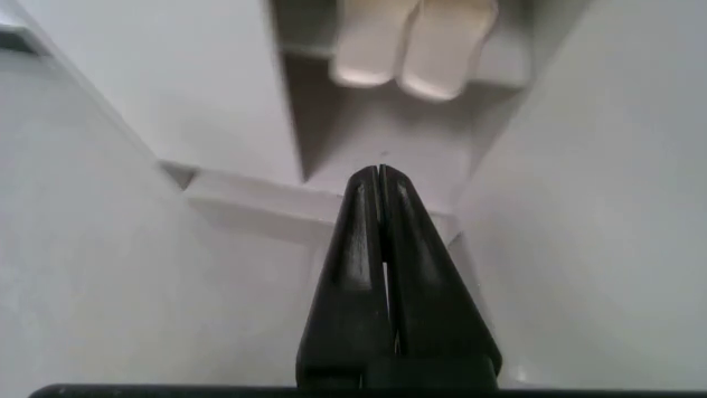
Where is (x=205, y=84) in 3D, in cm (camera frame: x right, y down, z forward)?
(-20.3, -15.7, 49.8)

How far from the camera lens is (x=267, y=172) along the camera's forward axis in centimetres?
68.4

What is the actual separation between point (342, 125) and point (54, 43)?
431 millimetres

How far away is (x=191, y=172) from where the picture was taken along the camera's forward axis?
2.618 feet

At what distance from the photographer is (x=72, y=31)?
1.474ft

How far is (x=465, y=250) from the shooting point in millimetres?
702

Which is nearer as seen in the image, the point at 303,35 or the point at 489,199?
the point at 303,35

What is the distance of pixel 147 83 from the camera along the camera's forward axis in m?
0.519

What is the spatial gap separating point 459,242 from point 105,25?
0.649 meters

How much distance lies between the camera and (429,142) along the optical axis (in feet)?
2.229

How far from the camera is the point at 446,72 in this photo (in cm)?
43.0

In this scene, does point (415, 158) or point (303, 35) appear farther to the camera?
point (415, 158)

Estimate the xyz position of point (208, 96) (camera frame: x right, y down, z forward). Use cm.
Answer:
(-20.6, -14.6, 51.8)

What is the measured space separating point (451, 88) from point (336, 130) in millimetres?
301

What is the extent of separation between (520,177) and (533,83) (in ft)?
0.423

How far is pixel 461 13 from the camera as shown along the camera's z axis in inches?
17.19

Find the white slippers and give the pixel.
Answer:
[411, 43]
